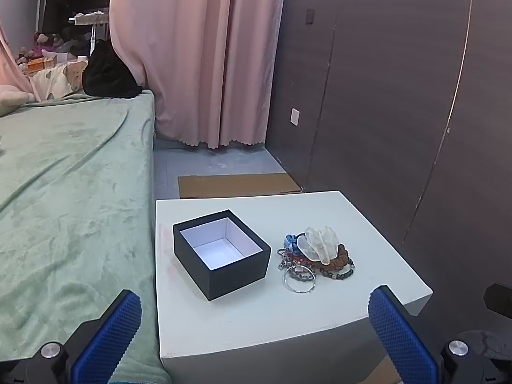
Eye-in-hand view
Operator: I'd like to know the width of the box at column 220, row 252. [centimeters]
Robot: roughly 12.2 cm
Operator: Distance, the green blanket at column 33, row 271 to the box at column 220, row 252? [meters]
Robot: It's about 0.328 m.
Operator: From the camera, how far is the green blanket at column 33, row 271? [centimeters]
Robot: Maybe 35.9 cm.
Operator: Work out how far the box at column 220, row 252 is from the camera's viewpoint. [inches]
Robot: Approximately 18.8 in.
